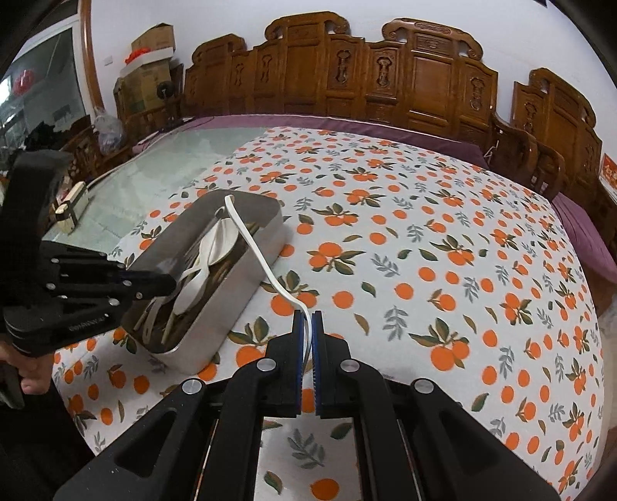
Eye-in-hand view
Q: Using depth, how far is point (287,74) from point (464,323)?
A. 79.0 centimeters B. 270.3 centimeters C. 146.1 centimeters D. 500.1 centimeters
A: C
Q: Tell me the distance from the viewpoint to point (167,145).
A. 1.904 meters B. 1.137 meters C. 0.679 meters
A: C
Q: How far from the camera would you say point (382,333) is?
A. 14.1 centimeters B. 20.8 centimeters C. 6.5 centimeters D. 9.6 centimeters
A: B
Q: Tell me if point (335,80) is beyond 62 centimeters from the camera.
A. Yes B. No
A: A
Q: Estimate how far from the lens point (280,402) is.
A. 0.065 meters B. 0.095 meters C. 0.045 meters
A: A
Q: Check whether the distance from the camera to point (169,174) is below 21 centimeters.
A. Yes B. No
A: B
